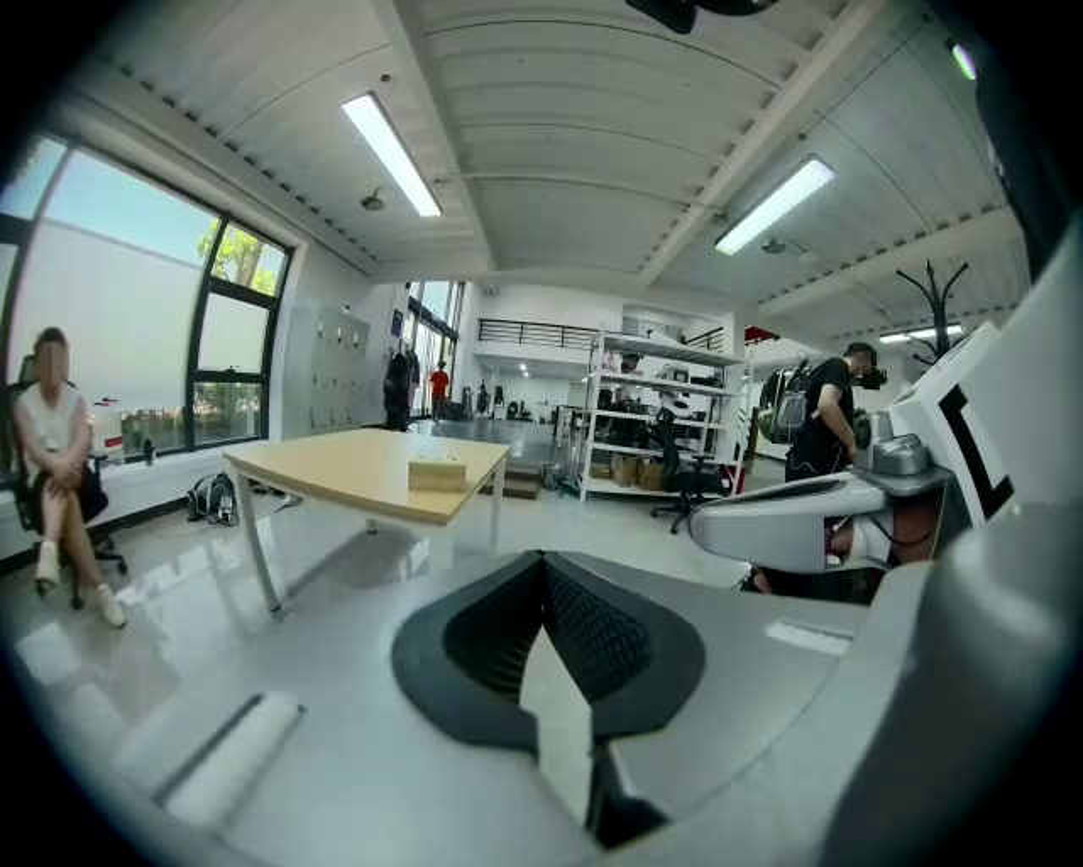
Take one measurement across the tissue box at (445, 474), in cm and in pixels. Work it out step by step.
True size ≈ 15.8 cm
Endpoints: (408, 474), (466, 474)
Size in pixels = 466 − 408 = 58 px
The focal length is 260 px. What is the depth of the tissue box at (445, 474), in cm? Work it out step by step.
Distance = focal length × true size ÷ size in pixels = 260 × 15.8 ÷ 58 = 70.8 cm
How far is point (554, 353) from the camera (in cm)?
498.1
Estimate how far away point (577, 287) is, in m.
2.96
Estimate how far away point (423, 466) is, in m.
0.65
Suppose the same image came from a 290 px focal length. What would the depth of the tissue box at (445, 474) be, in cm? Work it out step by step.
Distance = focal length × true size ÷ size in pixels = 290 × 15.8 ÷ 58 = 79.0 cm
